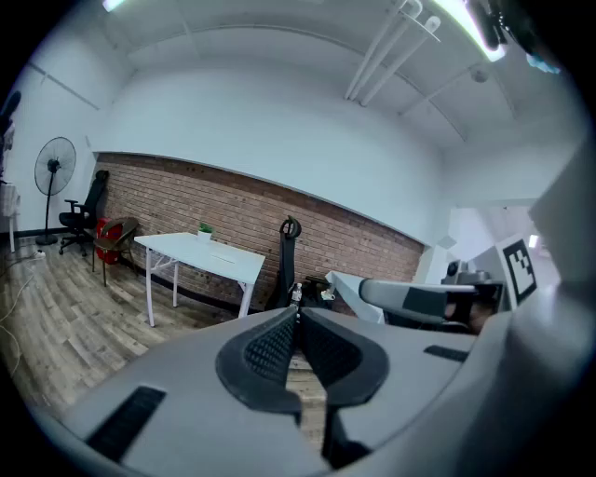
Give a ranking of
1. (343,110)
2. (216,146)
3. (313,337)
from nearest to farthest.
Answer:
(313,337)
(216,146)
(343,110)

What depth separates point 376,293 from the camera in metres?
0.119

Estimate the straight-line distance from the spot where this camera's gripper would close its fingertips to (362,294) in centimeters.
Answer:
5.8

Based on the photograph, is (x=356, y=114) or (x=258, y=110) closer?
(x=258, y=110)

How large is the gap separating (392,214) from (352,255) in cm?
70.4

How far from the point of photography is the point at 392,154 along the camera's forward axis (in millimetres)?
1437

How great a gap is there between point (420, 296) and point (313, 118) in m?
1.767

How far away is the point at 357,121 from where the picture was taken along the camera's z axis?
52.04 inches

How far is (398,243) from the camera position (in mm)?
1713

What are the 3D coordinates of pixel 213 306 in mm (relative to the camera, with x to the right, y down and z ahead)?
(-981, 793, 1380)

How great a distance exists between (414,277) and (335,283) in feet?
5.101

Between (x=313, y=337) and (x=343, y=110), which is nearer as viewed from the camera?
(x=313, y=337)

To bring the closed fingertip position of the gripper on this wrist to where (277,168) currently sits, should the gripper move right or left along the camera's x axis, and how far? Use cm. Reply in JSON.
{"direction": "left", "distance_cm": 21.7}

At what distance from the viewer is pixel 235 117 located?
1122mm

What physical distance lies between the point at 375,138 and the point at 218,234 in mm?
2122

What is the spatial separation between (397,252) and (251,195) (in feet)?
6.510

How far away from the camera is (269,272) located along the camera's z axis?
1456 mm

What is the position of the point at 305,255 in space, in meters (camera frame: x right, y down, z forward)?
(0.073, 0.190, 1.506)

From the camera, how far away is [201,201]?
1275 millimetres

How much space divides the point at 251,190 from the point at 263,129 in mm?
634

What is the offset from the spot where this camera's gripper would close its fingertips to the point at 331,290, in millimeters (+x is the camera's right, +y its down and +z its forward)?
(337, 495, 1297)

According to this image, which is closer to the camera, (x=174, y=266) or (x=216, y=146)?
(x=216, y=146)

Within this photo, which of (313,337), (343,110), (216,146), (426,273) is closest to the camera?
(313,337)

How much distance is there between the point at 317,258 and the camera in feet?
5.020

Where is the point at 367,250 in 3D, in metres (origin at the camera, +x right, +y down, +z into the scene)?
(0.841, 0.148, 1.631)

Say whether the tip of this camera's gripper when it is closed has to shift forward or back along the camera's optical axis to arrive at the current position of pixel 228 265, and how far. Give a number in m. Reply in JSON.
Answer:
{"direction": "forward", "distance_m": 0.639}

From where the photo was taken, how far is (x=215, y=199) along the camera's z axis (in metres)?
1.300
